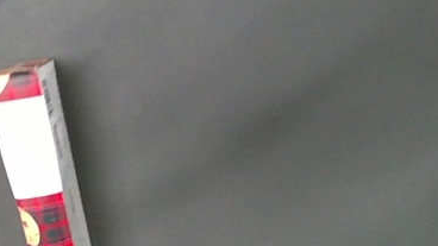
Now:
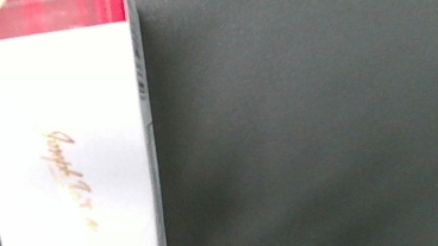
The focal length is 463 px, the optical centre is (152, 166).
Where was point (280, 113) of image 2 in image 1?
[120, 104]
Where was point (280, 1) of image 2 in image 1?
[116, 55]
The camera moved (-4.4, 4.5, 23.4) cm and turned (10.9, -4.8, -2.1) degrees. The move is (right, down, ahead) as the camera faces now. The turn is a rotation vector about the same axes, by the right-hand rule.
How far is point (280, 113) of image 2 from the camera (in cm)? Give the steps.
Match in image 1: (120, 104)
Lens distortion: small
Corrected for the turn = (120, 104) rotated by (-10.9, 4.8, 2.1) degrees = (160, 192)
Disparity in x = 160 − 280 = -120 px
Pixels from centre = 160 − 152 = 8 px
Depth = (focal length × move right − pixels from centre × move ahead) / disparity = (463 × (-4.4) − 8 × 23.4) / (-120) = (-2037.2 − 187.2) / (-120) = -2224.4 / (-120) = 18.5 cm
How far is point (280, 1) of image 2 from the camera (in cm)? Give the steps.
Match in image 1: (116, 55)
Lens distortion: small
Corrected for the turn = (116, 55) rotated by (-10.9, 4.8, 2.1) degrees = (158, 145)
Disparity in y = 145 − 1 = 144 px
Pixels from centre = 145 − 166 = -21 px
Depth = (focal length × move down − pixels from centre × move ahead) / disparity = (463 × 4.5 − (-21) × 23.4) / 144 = (2083.5 − (-491.4)) / 144 = 2574.9 / 144 = 17.9 cm
